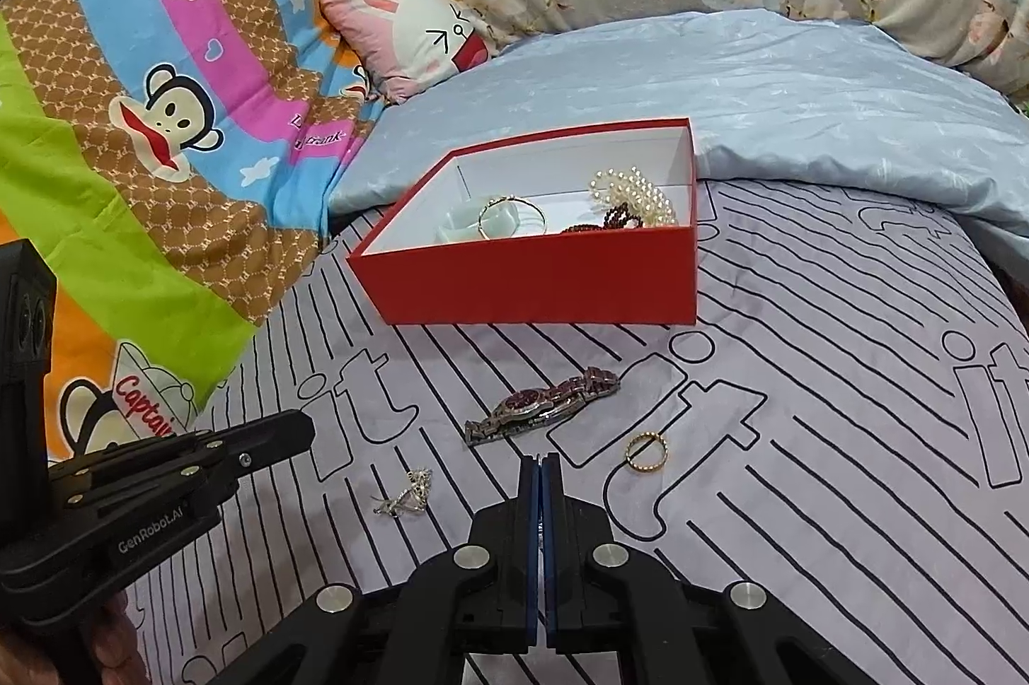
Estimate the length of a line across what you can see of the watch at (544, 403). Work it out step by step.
Actual span: about 8.6 cm
Endpoints: (464, 431), (619, 379)
Span in the image = sqrt((619 - 464)^2 + (431 - 379)^2) = 163 px
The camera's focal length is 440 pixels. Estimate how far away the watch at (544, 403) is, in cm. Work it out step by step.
Distance = focal length * actual span / span in the image = 440 * 8.6 / 163 = 23.2 cm
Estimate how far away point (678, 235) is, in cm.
20.0
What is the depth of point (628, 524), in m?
0.18
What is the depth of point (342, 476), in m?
0.24
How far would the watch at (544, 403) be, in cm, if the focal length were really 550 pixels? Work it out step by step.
Distance = focal length * actual span / span in the image = 550 * 8.6 / 163 = 29.0 cm
